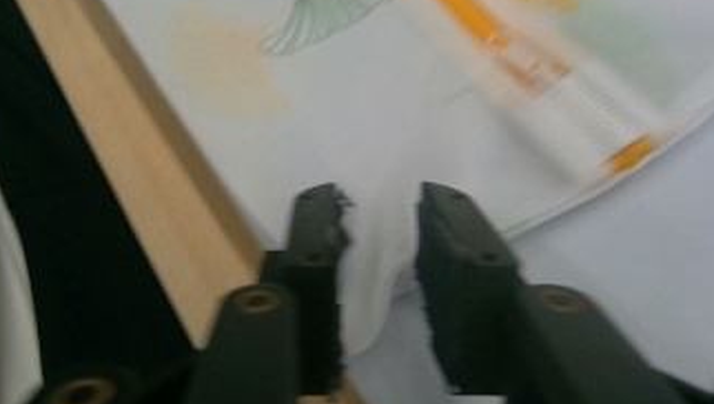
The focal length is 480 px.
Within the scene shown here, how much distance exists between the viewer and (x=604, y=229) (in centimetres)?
11.8

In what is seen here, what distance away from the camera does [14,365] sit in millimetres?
214

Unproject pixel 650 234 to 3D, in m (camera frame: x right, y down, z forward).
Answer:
(0.073, 0.008, 0.123)

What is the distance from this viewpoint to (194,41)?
0.170m

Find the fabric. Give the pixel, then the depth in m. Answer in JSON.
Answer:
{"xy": [373, 274], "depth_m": 0.115}

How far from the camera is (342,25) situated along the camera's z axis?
16.1cm

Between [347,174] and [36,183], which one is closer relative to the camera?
[347,174]

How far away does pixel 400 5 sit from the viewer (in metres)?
0.157

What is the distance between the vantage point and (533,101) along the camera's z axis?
12.9 cm

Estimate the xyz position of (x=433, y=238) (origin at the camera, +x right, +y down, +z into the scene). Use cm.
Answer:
(1.3, 0.6, 8.4)

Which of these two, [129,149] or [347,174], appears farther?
[129,149]

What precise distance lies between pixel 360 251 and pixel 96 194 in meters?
0.177

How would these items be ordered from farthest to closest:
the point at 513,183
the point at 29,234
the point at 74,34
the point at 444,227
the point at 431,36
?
the point at 29,234
the point at 74,34
the point at 431,36
the point at 513,183
the point at 444,227

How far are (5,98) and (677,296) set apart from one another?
13.11 inches

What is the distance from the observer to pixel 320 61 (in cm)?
15.9

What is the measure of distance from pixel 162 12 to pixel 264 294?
0.149 metres

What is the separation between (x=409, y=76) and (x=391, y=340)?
0.257ft

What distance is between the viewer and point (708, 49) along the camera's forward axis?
13.6 centimetres
